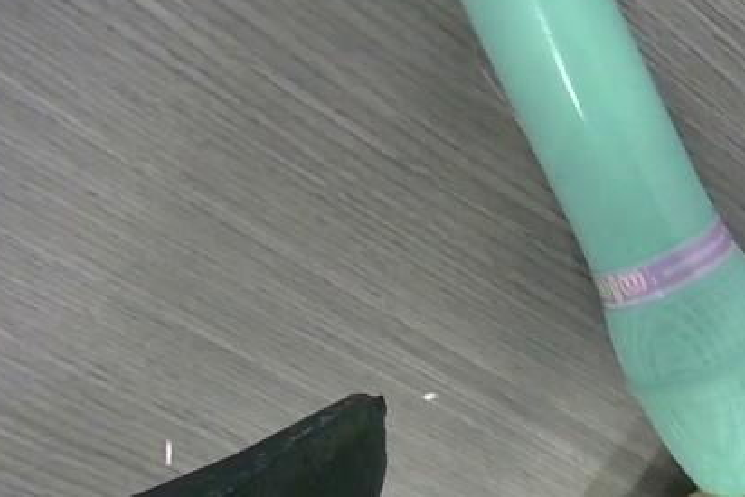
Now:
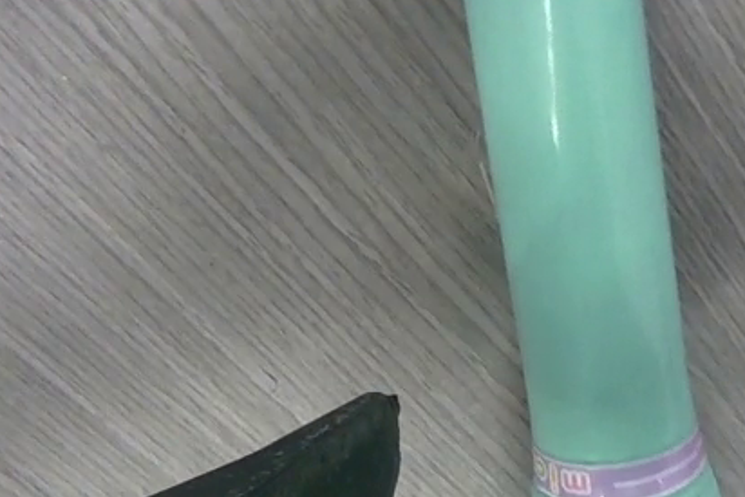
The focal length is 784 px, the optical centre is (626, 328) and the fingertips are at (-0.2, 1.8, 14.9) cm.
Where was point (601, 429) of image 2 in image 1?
[638, 233]
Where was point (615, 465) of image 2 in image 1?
[658, 256]
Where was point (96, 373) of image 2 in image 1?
[245, 327]
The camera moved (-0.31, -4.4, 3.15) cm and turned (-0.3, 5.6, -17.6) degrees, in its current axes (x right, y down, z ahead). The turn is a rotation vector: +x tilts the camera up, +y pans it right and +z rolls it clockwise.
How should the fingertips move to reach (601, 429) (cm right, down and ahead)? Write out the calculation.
Match in image 1: (638, 233)
Lens distortion: small
Without the rotation = (638, 233) rotated by (0.3, -5.6, 17.6) degrees = (591, 225)
Shift in y = 225 - 429 = -204 px
Pixels from centre = 225 - 328 = -103 px
Depth = (focal length × move down - pixels from centre × move ahead) / shift = (784 × (-4.4) - (-103) × 3.15) / (-204) = (-3449.6 - (-324.45)) / (-204) = -3125.15 / (-204) = 15.3 cm
Right of the camera = (x - centre x) × depth / focal length = (601 - 626) × 15.3 / 784 = -0.5 cm
Down from the camera = (y - centre y) × depth / focal length = (429 - 328) × 15.3 / 784 = 2.0 cm
From the fingertips = (right, down, depth) - fingertips = (-0.5, 2.0, 15.3) - (-0.2, 1.8, 14.9) = (-0.3, 0.2, 0.4) cm
Would closing now pinch that exact spot? yes
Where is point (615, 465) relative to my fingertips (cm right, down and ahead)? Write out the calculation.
Match in image 1: (658, 256)
Lens distortion: small
Without the rotation = (658, 256) rotated by (0.3, -5.6, 17.6) degrees = (603, 253)
Shift in y = 253 - 465 = -212 px
Pixels from centre = 253 - 328 = -75 px
Depth = (focal length × move down - pixels from centre × move ahead) / shift = (784 × (-4.4) - (-75) × 3.15) / (-212) = (-3449.6 - (-236.25)) / (-212) = -3213.35 / (-212) = 15.2 cm
Right of the camera = (x - centre x) × depth / focal length = (615 - 626) × 15.2 / 784 = -0.2 cm
Down from the camera = (y - centre y) × depth / focal length = (465 - 328) × 15.2 / 784 = 2.7 cm
From the fingertips = (right, down, depth) - fingertips = (-0.2, 2.7, 15.2) - (-0.2, 1.8, 14.9) = (0.0, 0.9, 0.3) cm
Would closing now pinch that exact spot? yes
